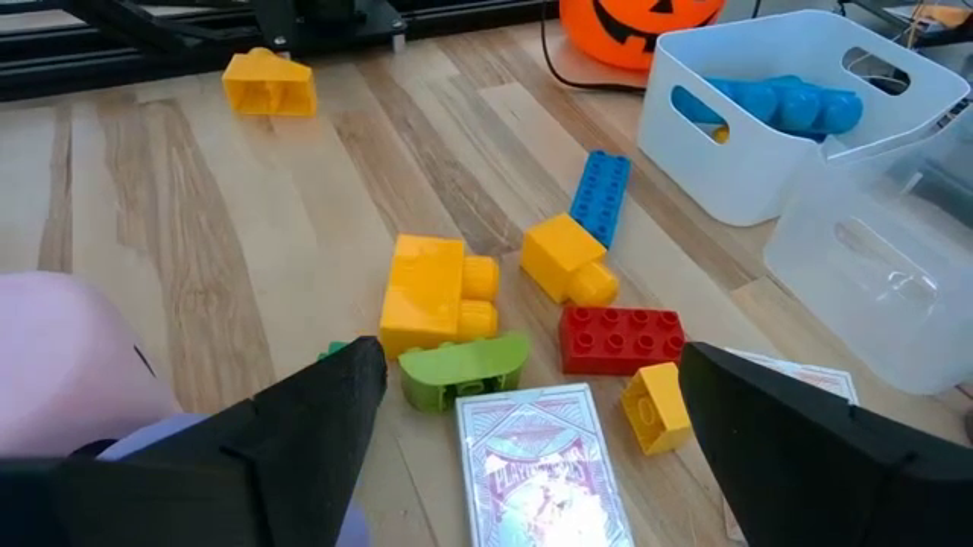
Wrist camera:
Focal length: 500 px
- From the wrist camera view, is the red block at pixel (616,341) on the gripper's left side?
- no
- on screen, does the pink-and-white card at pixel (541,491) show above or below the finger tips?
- below
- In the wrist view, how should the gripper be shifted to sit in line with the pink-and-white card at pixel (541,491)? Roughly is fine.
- right 1 inch / down 4 inches
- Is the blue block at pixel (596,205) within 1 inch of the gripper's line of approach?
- no
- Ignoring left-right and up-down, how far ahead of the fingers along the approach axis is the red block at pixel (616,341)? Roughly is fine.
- 5 inches
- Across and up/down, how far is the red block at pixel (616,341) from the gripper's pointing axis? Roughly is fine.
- right 2 inches; down 3 inches
